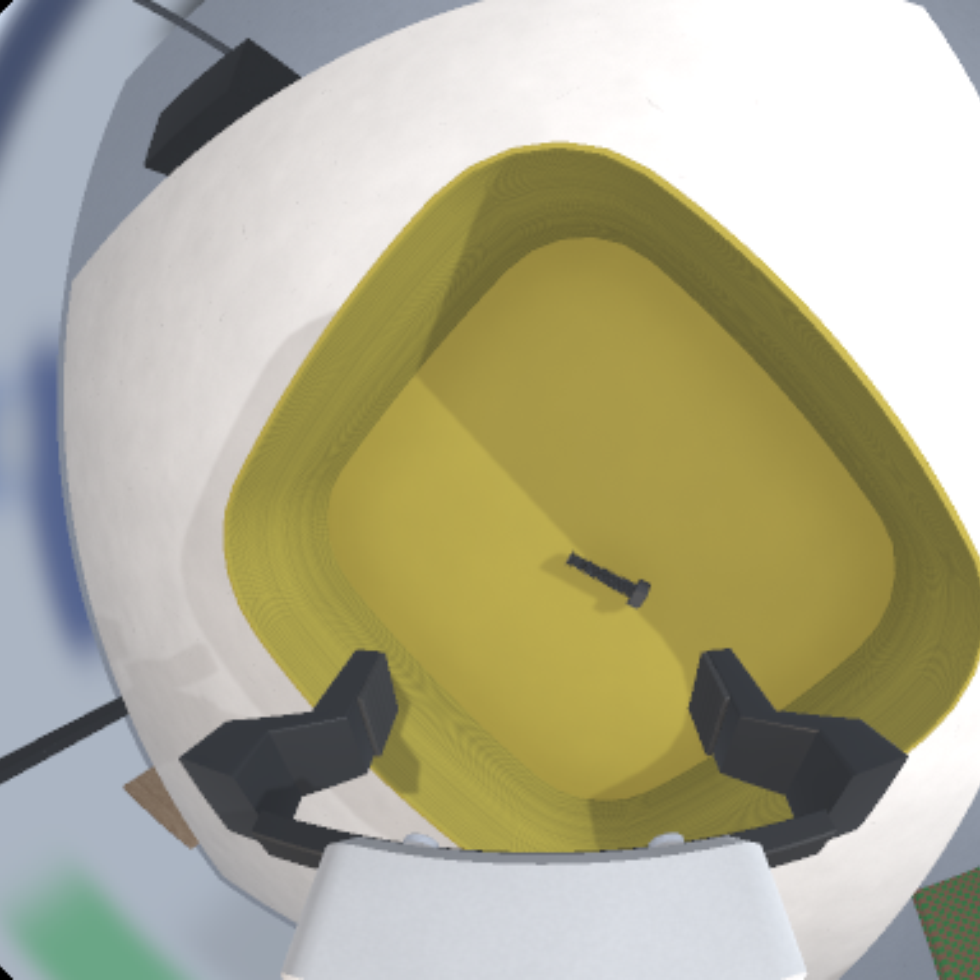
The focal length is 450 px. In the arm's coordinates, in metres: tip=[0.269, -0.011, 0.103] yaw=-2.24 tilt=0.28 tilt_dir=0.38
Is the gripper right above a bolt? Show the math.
Bolt: at (613, 580)
Spot straight below the gripper: (601, 557)
Error right in the picture ≈ 0.008 m
Error up in the picture ≈ -0.008 m
Picture right, in the arm's axes = (cos(yaw), sin(yaw)) = (cos(-2.24), sin(-2.24)) = (-0.620, -0.784)
Picture up, in the arm's axes = (-sin(yaw), cos(yaw)) = (0.784, -0.620)
Move = error right × picture right + error up × picture up = 0.008 × (-0.620, -0.784) + (-0.008) × (0.784, -0.620) = (-0.011, -0.001) m
Goal = tip + move = (0.269, -0.011) + (-0.011, -0.001) = (0.258, -0.012) m
Length of the move = √((-0.011)² + (-0.001)²) = 0.011 m
Lined up (within 0.02 m)? 0.011 < 0.02, so yes
